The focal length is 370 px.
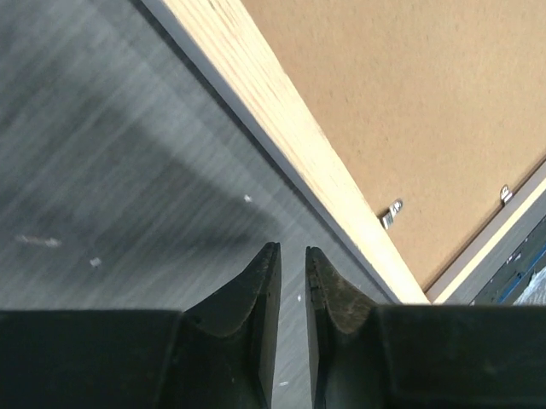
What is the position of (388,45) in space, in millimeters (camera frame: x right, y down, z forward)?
(45, -61, 139)

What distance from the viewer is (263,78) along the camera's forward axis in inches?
4.09

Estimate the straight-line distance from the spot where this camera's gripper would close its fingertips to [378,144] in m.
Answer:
0.06

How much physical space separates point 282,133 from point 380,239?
0.09m

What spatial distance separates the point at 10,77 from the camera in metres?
0.09

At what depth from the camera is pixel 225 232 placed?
0.472 feet

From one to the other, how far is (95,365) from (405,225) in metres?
0.20

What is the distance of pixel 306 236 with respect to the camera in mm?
169

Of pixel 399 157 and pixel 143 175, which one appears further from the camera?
pixel 399 157

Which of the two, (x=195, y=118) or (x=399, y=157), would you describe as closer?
(x=195, y=118)

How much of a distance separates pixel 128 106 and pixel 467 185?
0.658ft

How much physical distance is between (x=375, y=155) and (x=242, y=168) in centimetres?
6.6

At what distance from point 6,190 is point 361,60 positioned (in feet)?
0.39

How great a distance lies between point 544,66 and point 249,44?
0.658 ft

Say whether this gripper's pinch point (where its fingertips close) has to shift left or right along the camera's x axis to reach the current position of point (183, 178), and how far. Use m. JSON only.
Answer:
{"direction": "left", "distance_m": 0.037}

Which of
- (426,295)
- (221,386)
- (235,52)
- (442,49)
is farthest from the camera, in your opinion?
(426,295)

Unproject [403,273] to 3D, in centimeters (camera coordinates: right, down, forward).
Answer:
(7.6, 4.0, 20.9)

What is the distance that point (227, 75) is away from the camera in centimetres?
9.8

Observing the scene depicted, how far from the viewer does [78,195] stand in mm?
109

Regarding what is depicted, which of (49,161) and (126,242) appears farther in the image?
(126,242)

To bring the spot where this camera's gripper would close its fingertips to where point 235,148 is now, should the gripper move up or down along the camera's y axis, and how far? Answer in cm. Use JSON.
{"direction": "up", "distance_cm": 3.8}

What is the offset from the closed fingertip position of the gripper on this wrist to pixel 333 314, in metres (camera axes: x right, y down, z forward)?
(0.005, 0.004, -0.073)

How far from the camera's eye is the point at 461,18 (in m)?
0.15

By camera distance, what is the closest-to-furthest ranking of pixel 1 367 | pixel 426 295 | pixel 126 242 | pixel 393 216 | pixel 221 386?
1. pixel 1 367
2. pixel 221 386
3. pixel 126 242
4. pixel 393 216
5. pixel 426 295

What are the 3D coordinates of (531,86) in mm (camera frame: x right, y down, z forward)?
(153, -70, 206)

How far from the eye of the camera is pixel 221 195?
0.442ft

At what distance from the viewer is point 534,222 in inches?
12.92
